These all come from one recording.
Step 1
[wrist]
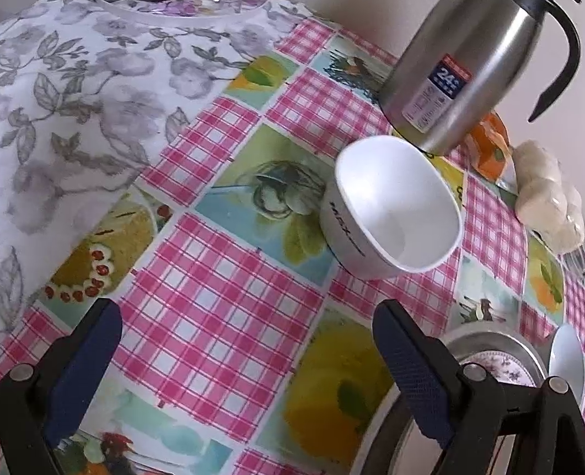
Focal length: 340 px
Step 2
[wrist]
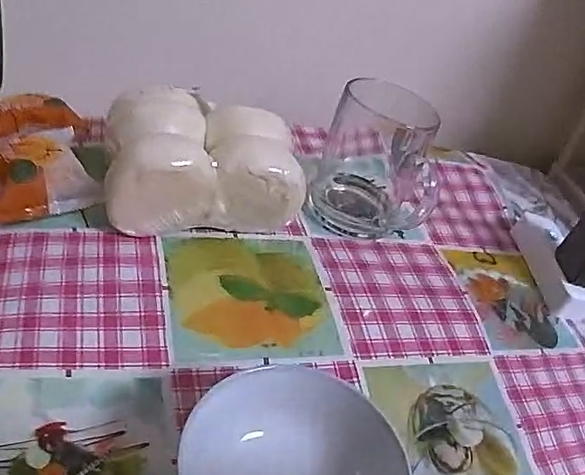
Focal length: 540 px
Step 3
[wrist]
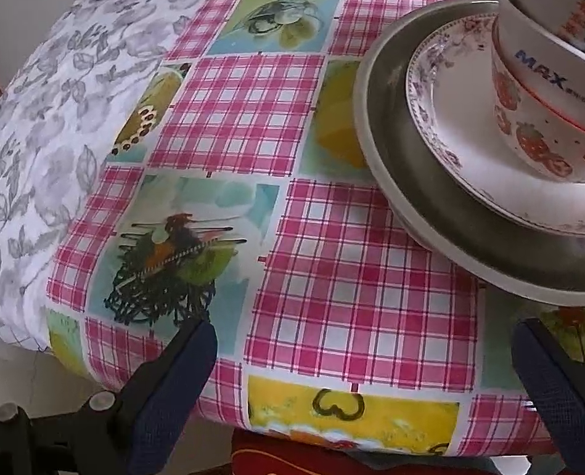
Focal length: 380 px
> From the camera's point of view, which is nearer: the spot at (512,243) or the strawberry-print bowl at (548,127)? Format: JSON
{"result": "strawberry-print bowl at (548,127)"}
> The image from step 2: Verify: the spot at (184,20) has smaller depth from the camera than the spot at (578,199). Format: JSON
{"result": true}
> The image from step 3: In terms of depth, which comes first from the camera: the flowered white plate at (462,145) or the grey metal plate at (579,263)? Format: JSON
{"result": "grey metal plate"}
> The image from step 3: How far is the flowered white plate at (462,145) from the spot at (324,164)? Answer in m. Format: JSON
{"result_m": 0.092}
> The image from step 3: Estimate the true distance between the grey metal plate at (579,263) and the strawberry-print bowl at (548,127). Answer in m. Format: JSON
{"result_m": 0.068}
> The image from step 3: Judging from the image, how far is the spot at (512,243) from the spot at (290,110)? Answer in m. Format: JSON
{"result_m": 0.187}
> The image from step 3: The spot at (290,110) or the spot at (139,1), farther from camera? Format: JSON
{"result": "spot at (139,1)"}
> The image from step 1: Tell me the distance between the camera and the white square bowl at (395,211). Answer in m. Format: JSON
{"result_m": 0.304}
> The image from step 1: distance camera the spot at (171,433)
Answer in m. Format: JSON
{"result_m": 0.176}
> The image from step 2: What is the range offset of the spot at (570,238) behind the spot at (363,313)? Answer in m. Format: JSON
{"result_m": 0.076}
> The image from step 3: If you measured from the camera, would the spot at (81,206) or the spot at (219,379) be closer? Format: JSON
{"result": "spot at (219,379)"}
